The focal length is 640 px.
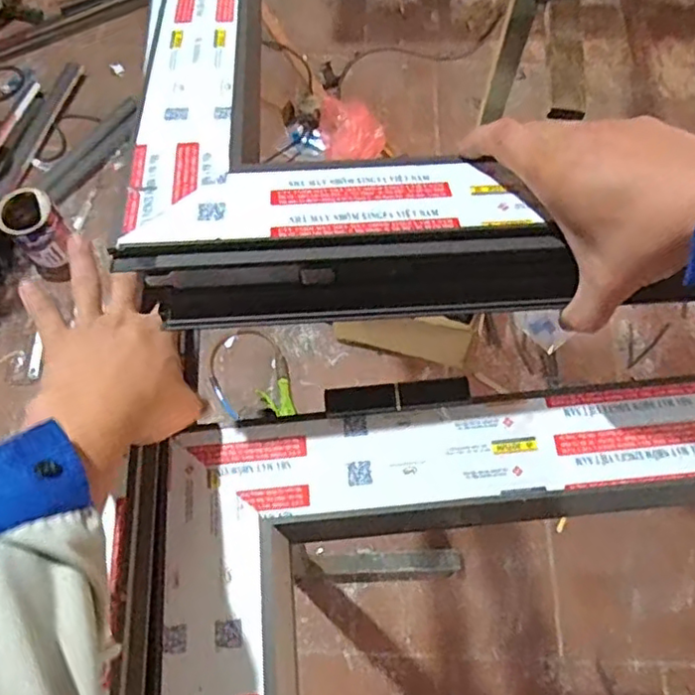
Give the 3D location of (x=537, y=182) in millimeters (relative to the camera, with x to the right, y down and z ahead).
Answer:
(115, -100, 387)

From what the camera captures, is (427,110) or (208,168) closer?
(208,168)

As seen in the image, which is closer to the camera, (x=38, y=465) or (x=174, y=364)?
(x=38, y=465)

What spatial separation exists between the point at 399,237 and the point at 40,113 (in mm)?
1692

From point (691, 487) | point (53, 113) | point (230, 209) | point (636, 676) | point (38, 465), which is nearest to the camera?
point (38, 465)

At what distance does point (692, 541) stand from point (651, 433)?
1083 millimetres

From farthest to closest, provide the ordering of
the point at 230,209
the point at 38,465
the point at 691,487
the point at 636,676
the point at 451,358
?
1. the point at 451,358
2. the point at 636,676
3. the point at 691,487
4. the point at 230,209
5. the point at 38,465

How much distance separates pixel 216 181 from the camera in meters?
0.428

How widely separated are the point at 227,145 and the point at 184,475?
0.242m

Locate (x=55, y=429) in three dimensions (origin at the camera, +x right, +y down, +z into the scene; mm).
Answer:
(-153, 43, 333)

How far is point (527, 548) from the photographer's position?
1289mm

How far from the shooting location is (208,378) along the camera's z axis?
144.1cm

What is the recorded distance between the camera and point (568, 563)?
1.297 metres

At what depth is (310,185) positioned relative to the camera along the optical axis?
42.7 cm

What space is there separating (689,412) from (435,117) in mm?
1504

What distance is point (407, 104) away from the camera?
1832mm

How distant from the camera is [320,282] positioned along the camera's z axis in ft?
1.340

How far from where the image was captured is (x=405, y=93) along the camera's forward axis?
1.851m

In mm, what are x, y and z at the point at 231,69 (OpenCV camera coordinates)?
(-93, -225, 514)

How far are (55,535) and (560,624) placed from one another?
120.4 centimetres

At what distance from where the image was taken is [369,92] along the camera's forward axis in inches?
72.71

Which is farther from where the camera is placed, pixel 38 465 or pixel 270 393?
pixel 270 393

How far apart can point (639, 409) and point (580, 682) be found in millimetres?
979
